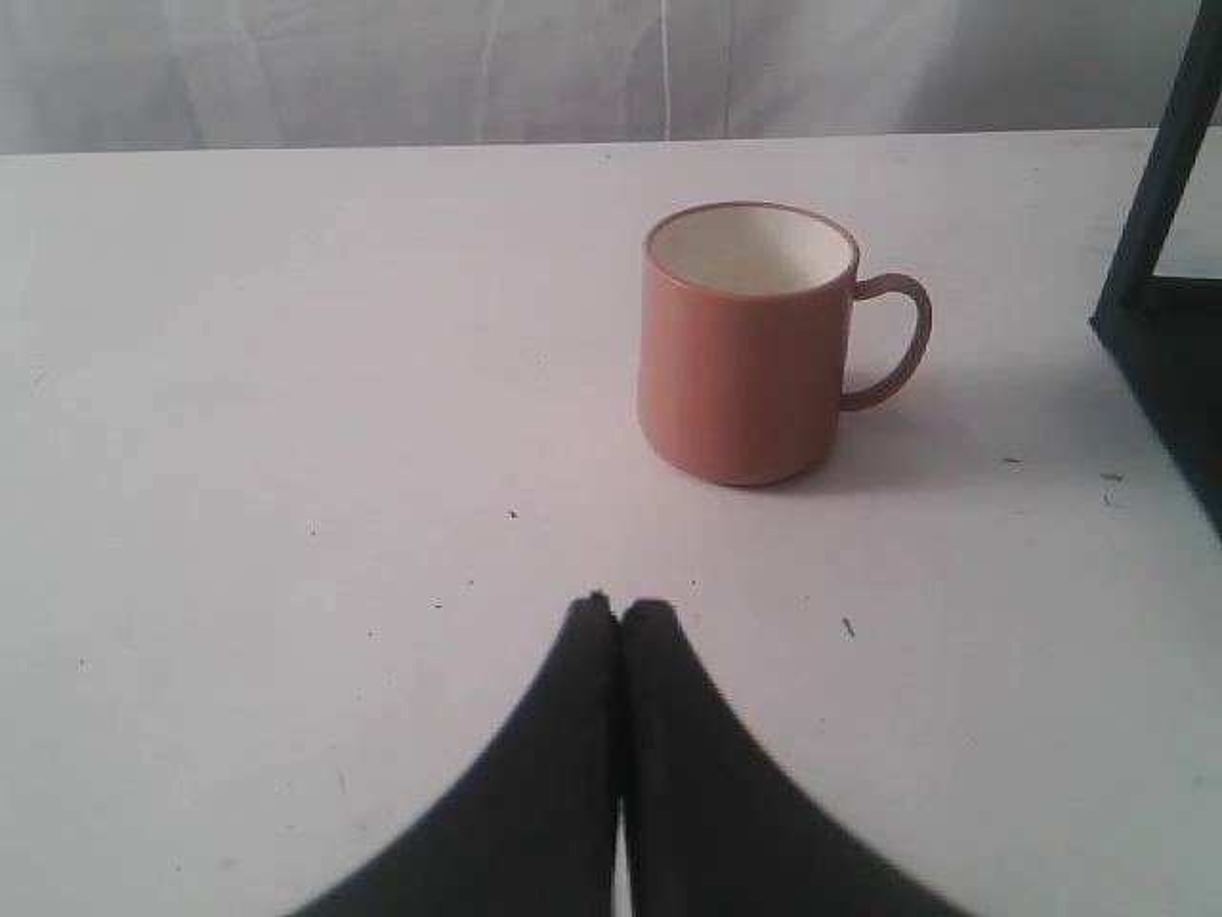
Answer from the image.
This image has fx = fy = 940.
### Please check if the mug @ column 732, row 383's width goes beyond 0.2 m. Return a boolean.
false

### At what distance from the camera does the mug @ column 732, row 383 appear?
Estimated at 0.346 m.

